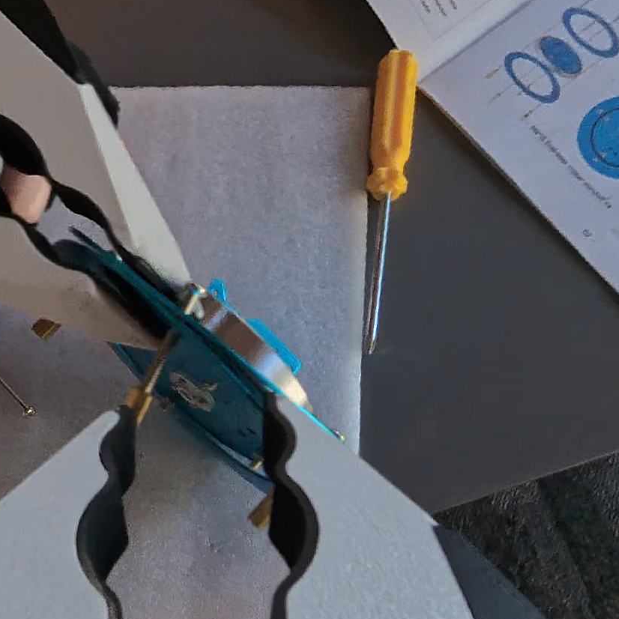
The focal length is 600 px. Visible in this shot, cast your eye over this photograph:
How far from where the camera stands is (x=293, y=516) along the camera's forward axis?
0.096 meters

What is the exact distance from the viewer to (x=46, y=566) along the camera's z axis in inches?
2.98

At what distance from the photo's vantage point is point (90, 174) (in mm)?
160

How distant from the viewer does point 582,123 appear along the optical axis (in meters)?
0.328

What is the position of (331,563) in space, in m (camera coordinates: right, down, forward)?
(0.003, 0.037, 0.083)

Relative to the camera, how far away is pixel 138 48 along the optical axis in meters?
0.337

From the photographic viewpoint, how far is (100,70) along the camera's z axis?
1.085ft

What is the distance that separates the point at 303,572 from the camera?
8.1 centimetres

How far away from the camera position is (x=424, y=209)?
0.310 meters

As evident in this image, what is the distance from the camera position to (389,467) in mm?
258
